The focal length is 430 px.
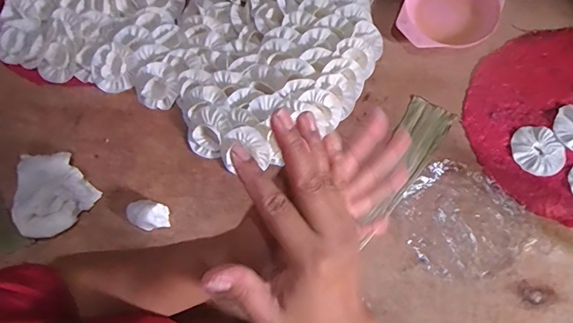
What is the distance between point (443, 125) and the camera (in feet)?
2.12

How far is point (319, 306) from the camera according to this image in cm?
27.3

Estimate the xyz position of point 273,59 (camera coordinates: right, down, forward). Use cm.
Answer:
(-1.9, -15.6, 65.2)

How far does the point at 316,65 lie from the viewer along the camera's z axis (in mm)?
653

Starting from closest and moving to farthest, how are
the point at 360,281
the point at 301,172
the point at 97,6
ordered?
the point at 301,172 < the point at 360,281 < the point at 97,6

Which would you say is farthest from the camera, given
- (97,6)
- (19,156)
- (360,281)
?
(97,6)

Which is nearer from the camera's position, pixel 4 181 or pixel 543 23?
pixel 4 181

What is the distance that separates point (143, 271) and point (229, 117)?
31.0 centimetres

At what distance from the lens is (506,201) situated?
60.2 cm

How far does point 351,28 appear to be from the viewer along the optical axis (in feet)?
2.21

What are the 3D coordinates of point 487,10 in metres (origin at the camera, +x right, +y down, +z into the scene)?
(0.329, -0.247, 0.697)

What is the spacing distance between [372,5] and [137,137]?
0.44 metres

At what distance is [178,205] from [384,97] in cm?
35.1

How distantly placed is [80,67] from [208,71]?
204mm

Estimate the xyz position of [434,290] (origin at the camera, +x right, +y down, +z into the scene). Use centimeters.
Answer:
(19.4, 16.9, 55.8)

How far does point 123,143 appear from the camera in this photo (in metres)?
0.64

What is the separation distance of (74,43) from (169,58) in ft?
0.52

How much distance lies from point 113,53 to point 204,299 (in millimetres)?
463

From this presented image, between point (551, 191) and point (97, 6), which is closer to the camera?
point (551, 191)

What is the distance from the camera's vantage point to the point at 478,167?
2.033 feet

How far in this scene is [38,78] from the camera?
672 mm

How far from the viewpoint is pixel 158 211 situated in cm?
57.7
